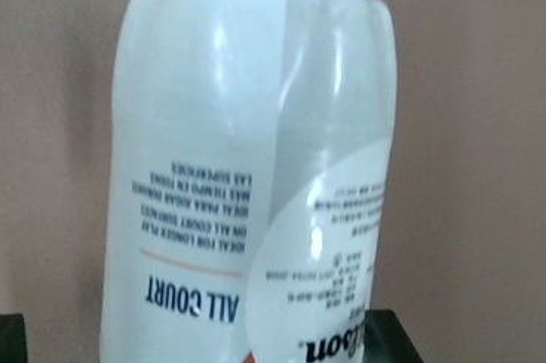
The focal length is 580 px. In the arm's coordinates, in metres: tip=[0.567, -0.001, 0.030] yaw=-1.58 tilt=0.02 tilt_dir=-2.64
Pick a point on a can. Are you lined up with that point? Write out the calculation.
Can: at (245, 245)
Where the gripper would land: (195, 322)
Gap right in the image ~ 0.013 m
Gap up in the image ~ 0.035 m
Image right, in the arm's axes = (cos(yaw), sin(yaw)) = (cos(-1.58), sin(-1.58)) = (-0.009, -1.000)
Image up, in the arm's axes = (-sin(yaw), cos(yaw)) = (1.000, -0.009)
Move = gap right * image right + gap up * image up = 0.013 * (-0.009, -1.000) + 0.035 * (1.000, -0.009) = (0.035, -0.013) m
Goal = tip + move = (0.567, -0.001) + (0.035, -0.013) = (0.602, -0.014) m
Distance to move = sqrt(0.035**2 + (-0.013)**2) = 0.037 m
Lined up (within 0.02 m)? 0.037 >= 0.02, so no
